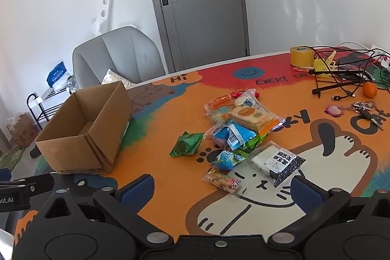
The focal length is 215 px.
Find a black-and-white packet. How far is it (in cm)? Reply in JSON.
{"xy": [277, 162], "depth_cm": 30.1}
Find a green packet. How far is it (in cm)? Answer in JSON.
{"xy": [186, 144], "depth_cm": 35.6}
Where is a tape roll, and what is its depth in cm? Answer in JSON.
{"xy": [300, 56], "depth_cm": 60.8}
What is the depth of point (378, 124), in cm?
36.9
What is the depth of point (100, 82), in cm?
91.9
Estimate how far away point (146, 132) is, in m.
0.453
